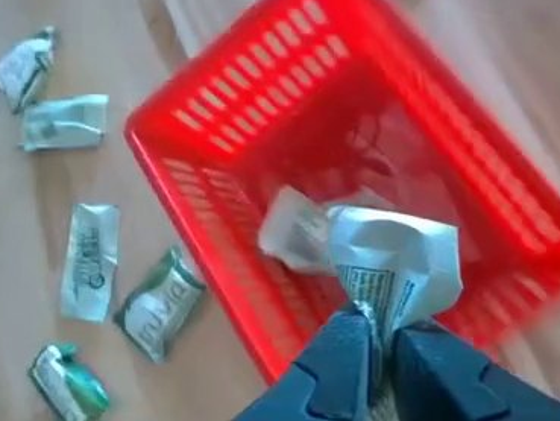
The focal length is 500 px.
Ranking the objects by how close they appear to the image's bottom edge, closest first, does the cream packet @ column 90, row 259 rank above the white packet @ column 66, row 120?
yes
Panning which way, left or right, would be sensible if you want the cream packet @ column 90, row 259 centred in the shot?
left
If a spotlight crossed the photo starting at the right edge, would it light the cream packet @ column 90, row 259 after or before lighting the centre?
after
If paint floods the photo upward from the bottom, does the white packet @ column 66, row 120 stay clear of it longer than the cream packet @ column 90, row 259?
yes
